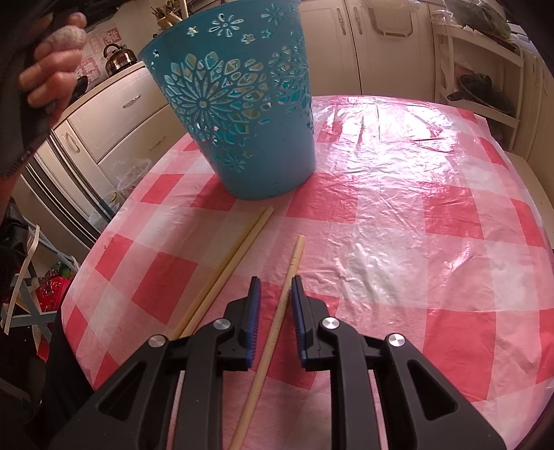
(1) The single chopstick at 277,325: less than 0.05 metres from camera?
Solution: No.
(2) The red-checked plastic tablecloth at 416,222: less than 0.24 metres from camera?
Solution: Yes.
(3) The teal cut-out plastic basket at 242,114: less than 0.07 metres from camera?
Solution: No.
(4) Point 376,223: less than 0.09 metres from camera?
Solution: No.
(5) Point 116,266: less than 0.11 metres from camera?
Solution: No.
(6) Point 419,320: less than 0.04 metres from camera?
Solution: No.
